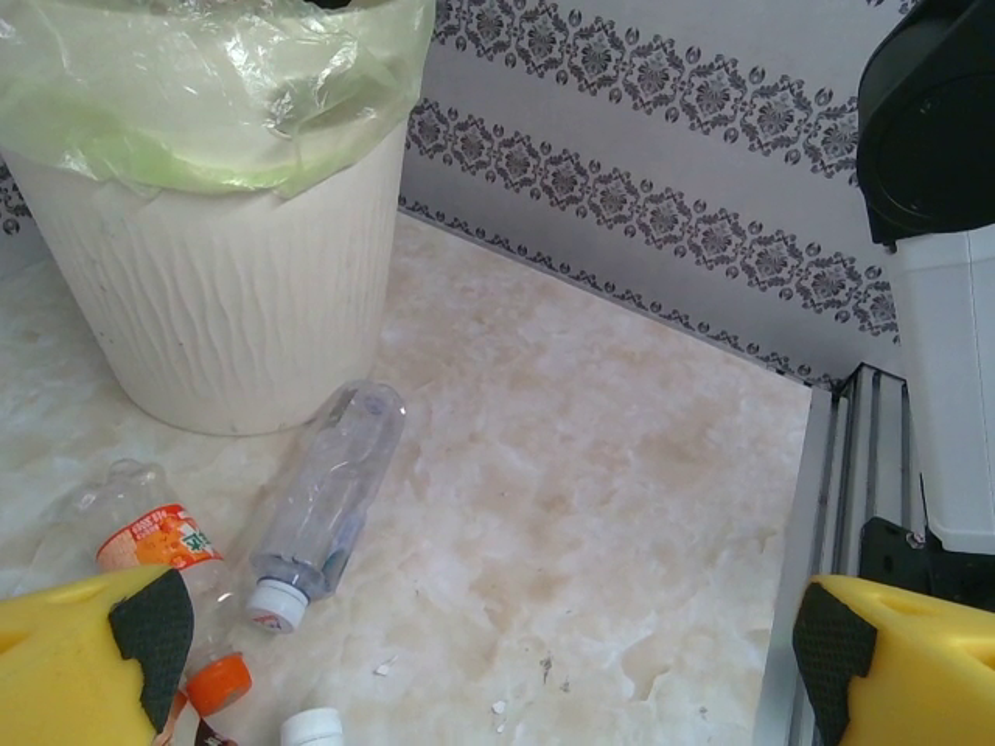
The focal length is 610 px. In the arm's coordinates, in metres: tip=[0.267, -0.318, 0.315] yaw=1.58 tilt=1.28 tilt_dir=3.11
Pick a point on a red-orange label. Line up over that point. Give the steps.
Red-orange label: at (164, 536)
Spot straight below the gripper: below the image
Offset right in the image ≈ -0.151 m
Offset up in the image ≈ 0.144 m
Image right, in the arm's axes = (cos(yaw), sin(yaw)) = (cos(1.58), sin(1.58)) = (-0.009, 1.000)
Image up, in the arm's axes = (-sin(yaw), cos(yaw)) = (-1.000, -0.009)
Move = offset right · image right + offset up · image up = -0.151 · (-0.009, 1.000) + 0.144 · (-1.000, -0.009) = (-0.143, -0.152) m
Target = tip + move = (0.267, -0.318) + (-0.143, -0.152) = (0.124, -0.470) m
Length of the move = √((-0.143)² + (-0.152)²) = 0.209 m
Lined up before the move (within 0.02 m)? 0.209 ≥ 0.02, so no
